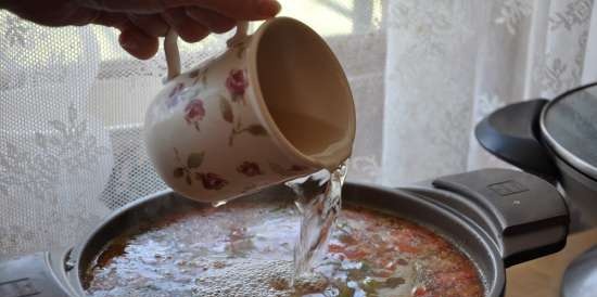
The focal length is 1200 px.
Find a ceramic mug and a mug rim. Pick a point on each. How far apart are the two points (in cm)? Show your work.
Ceramic mug: at (252, 113), depth ≈ 60.2 cm
Mug rim: at (263, 104), depth ≈ 60.1 cm
Difference in the image plane ≈ 0.7 cm
Depth difference = 60.2 - 60.1 = 0.1 cm
Total distance = √(difference in the image plane² + depth difference²) = √(0.7² + 0.1²) = 0.7 cm
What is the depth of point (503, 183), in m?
0.795
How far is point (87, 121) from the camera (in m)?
0.803
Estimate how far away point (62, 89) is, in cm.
78.5
